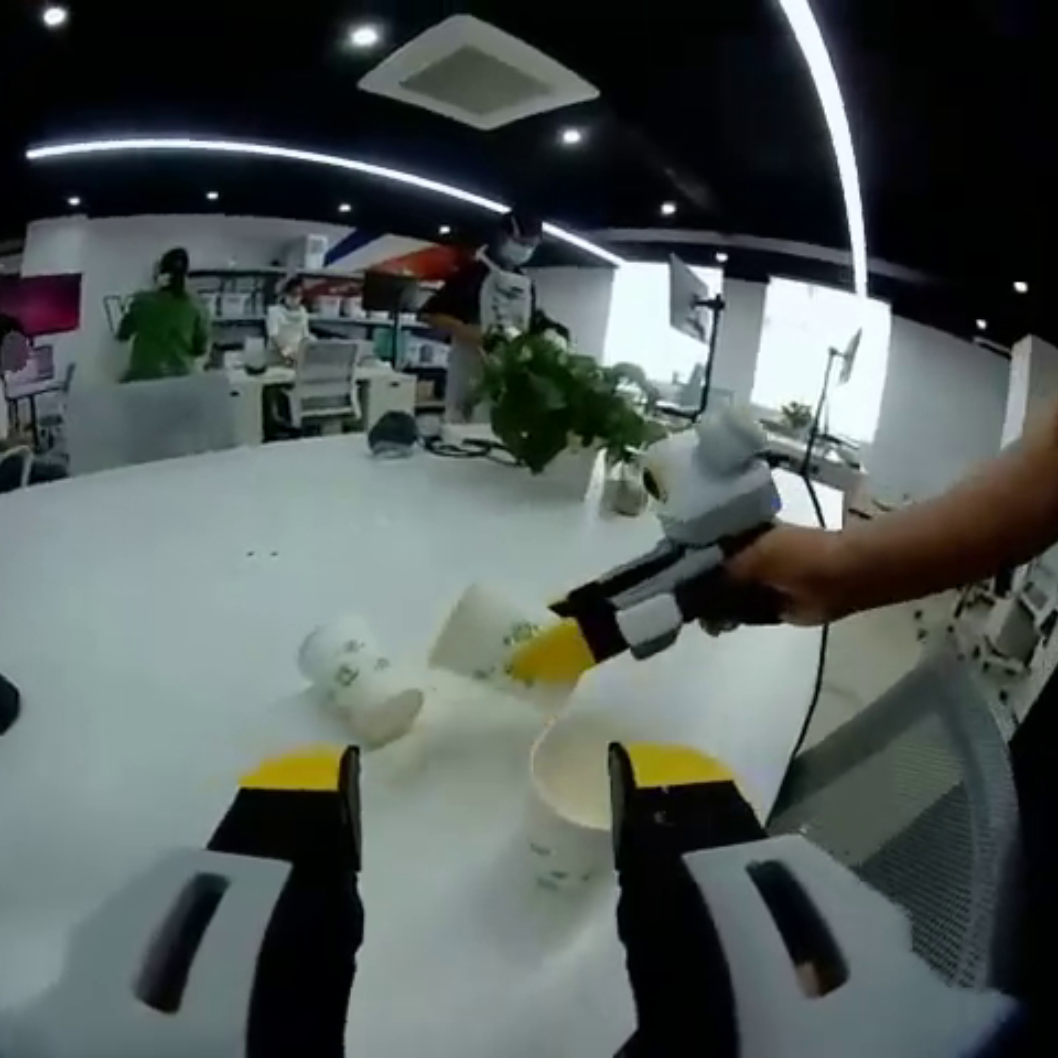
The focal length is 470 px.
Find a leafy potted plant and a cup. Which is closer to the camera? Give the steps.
Leafy potted plant: at (563, 408), depth ≈ 80.3 cm
Cup: at (375, 693), depth ≈ 30.0 cm
Compare the depths: 30.0 < 80.3
Answer: cup
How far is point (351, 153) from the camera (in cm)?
293.6
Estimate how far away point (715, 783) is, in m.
0.077
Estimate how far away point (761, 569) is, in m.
0.230
